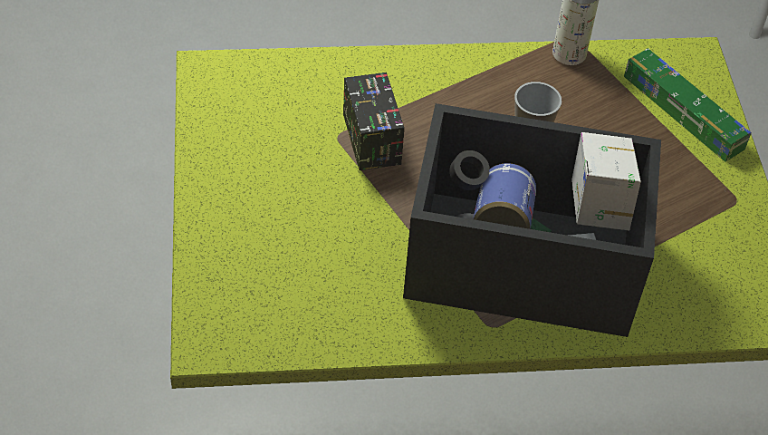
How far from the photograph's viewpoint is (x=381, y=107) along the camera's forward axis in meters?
1.886

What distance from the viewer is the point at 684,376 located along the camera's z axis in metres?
2.674

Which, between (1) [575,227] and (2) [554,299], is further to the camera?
(1) [575,227]

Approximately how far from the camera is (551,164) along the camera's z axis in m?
1.799

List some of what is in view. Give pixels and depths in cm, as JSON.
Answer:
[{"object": "box", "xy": [687, 104], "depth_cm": 197.4}]

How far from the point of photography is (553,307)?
1730 millimetres

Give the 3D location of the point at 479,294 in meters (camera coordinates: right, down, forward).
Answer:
(0.124, 0.100, 1.736)

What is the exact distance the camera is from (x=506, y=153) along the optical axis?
70.80 inches

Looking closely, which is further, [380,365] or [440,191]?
[440,191]

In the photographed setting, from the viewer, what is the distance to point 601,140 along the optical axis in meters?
1.727

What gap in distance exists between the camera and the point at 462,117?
176.0cm

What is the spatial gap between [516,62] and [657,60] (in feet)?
0.700

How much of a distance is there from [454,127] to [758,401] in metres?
1.187

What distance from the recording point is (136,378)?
2.613 metres

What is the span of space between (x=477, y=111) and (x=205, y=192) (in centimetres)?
40.6

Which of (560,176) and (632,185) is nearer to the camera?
(632,185)

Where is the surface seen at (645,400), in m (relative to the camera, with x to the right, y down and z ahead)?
(0.516, 0.361, 2.635)

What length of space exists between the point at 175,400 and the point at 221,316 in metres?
0.894
